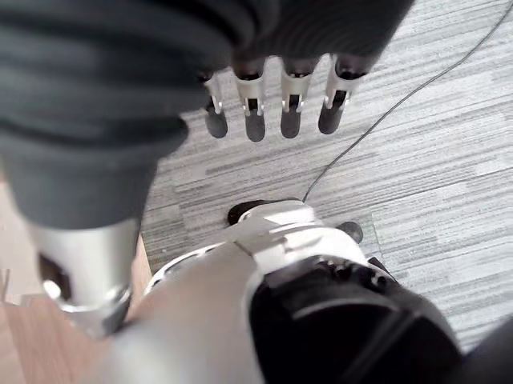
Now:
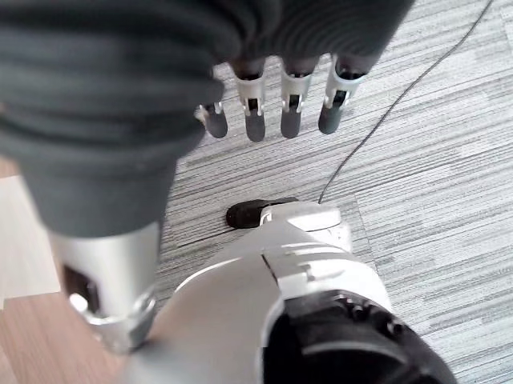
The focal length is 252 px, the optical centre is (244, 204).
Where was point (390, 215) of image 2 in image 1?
[405, 230]
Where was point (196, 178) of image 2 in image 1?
[213, 185]
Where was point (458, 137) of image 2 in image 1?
[475, 155]
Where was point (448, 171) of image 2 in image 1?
[464, 188]
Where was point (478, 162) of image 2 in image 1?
[494, 181]
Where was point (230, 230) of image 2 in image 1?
hidden
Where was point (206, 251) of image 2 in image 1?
hidden
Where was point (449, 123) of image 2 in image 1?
[465, 141]
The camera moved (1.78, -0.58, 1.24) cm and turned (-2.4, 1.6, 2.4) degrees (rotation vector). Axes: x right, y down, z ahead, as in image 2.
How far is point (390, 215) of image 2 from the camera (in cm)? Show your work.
Same point in image 1: (405, 230)
Lens distortion: small
Corrected for the turn = (405, 230) rotated by (2.4, -1.6, -2.4) degrees = (396, 213)
Parallax in x = 396 - 390 = 6 px, too small to triangulate
Depth by eye ~ 58.6 cm
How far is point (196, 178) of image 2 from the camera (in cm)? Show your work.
Same point in image 1: (213, 185)
Lens distortion: small
Corrected for the turn = (213, 185) rotated by (2.4, -1.6, -2.4) degrees = (205, 176)
Parallax in x = 205 - 196 = 9 px, too small to triangulate
Depth by eye ~ 59.5 cm
